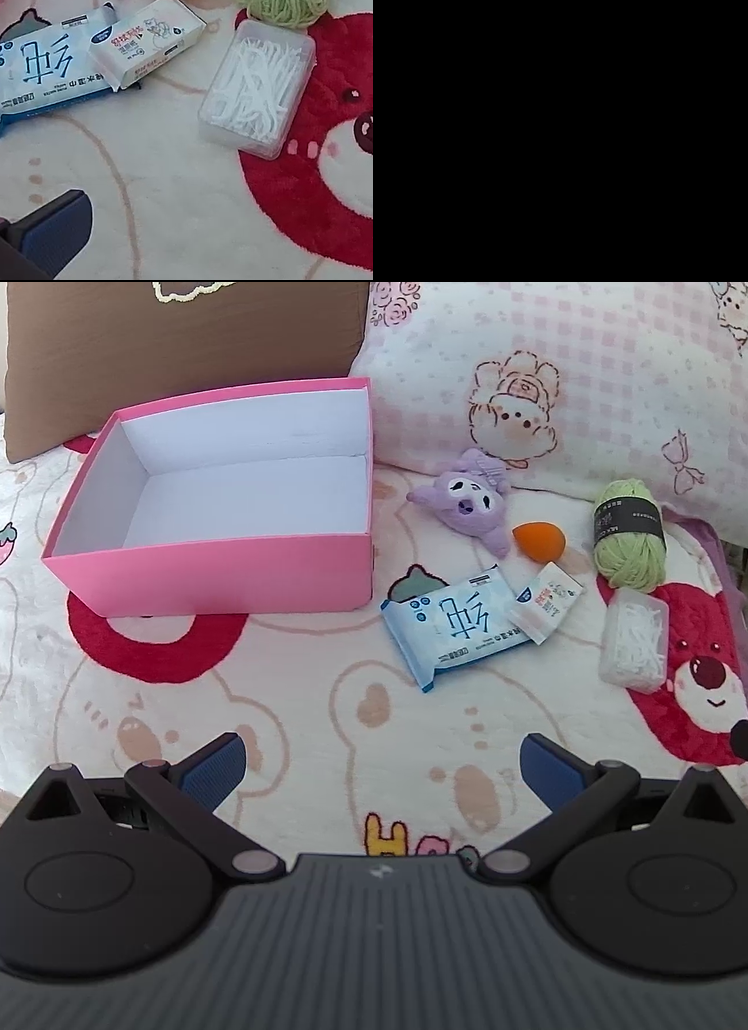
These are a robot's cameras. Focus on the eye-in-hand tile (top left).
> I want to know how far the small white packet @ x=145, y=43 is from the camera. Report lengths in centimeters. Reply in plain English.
In camera coordinates, the small white packet @ x=145, y=43 has a depth of 33.1 cm.
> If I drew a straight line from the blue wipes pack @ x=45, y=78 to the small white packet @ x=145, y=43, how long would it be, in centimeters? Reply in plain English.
The small white packet @ x=145, y=43 lies at a distance from the blue wipes pack @ x=45, y=78 of about 7.8 cm.
